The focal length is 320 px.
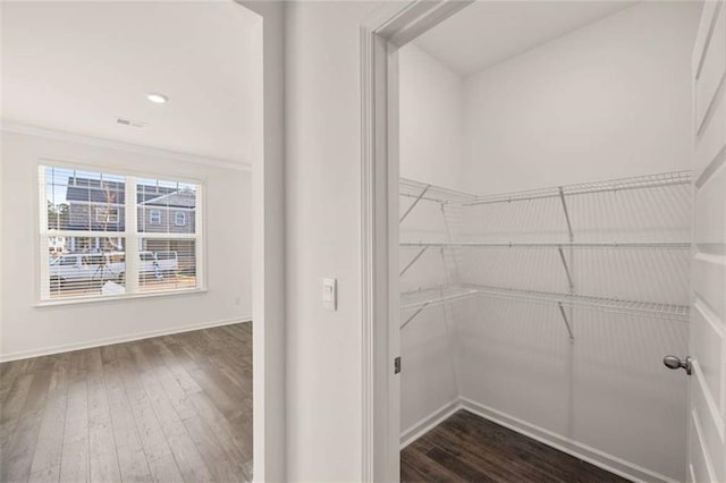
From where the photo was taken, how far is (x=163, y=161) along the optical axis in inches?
177

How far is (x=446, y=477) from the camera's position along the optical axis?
1.82m

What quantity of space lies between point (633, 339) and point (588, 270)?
0.44 meters

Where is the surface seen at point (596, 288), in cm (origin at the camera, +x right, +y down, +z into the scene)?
(146, 29, 198)

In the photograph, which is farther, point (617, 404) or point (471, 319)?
point (471, 319)

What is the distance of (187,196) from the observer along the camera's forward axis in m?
4.83

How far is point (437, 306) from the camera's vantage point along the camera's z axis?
7.79ft

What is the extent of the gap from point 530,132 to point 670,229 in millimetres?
1022

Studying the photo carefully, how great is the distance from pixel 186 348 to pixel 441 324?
326 cm

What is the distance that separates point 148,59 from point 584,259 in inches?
129

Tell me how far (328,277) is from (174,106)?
112 inches

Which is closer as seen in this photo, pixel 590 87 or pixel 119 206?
pixel 590 87

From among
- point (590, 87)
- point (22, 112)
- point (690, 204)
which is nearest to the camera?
point (690, 204)

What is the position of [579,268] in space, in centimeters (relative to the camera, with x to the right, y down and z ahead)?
(139, 17, 204)

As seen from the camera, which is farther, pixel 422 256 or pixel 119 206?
pixel 119 206

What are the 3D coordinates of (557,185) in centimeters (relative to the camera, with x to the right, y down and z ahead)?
(132, -38, 214)

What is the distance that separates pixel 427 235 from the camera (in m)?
2.33

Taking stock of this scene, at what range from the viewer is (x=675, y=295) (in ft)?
5.60

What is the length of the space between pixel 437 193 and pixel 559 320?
3.91ft

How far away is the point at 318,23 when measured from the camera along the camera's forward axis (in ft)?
4.14

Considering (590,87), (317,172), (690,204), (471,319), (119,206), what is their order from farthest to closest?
(119,206) → (471,319) → (590,87) → (690,204) → (317,172)

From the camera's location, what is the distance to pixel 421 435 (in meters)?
2.20

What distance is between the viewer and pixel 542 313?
2195 millimetres
